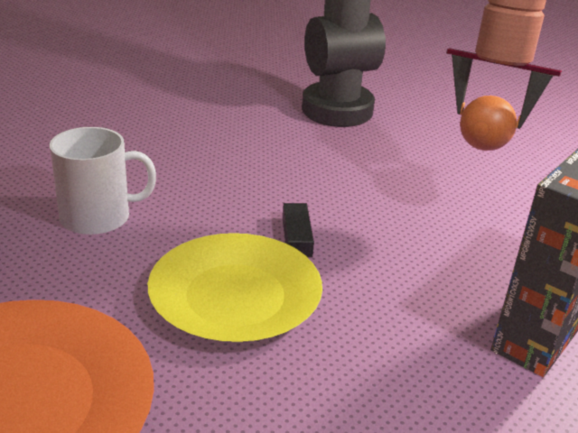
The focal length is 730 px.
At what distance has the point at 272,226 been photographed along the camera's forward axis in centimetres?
94.1

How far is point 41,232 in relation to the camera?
90.0 cm

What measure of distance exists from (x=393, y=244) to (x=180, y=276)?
0.276 m

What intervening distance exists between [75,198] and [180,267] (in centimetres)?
15.9

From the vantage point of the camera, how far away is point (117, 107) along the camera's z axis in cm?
121.5

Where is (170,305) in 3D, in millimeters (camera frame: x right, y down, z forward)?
(-127, 95, 777)

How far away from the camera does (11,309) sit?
0.756 meters

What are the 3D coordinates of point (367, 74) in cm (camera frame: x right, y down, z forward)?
(15.1, -27.5, 140.8)

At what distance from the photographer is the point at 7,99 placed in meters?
1.216

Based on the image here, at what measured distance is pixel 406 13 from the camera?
5.758 ft

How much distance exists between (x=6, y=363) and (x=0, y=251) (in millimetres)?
199

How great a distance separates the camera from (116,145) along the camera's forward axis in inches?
36.11

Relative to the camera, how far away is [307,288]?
32.03 inches

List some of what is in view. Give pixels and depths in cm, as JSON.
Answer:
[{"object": "ball", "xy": [488, 123], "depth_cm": 83.6}, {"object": "box", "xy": [569, 248], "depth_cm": 66.2}, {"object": "block", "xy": [298, 227], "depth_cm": 89.8}]
